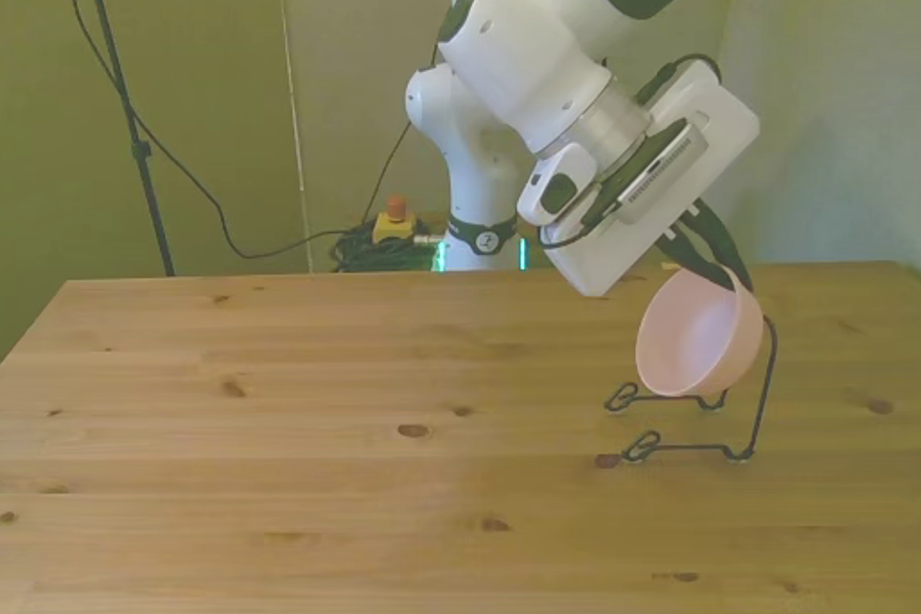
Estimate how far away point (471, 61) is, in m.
0.553
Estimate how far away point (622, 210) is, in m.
0.590
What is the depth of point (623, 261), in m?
0.599
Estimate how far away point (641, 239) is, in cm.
59.5
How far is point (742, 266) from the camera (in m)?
0.608
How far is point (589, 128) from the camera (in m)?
0.550
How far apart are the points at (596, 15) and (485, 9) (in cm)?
9.9
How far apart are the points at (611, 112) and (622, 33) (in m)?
0.084
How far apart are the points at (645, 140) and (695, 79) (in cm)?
6.1
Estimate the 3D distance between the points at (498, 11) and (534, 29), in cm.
3.0
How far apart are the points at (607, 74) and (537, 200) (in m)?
0.110
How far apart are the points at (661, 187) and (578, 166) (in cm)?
7.9
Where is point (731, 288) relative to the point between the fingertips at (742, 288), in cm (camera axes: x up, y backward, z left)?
-0.1, 1.1, 1.5
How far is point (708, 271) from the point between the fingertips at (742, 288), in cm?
4.1
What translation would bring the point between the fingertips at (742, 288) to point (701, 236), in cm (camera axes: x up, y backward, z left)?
4.3, 2.1, 4.6
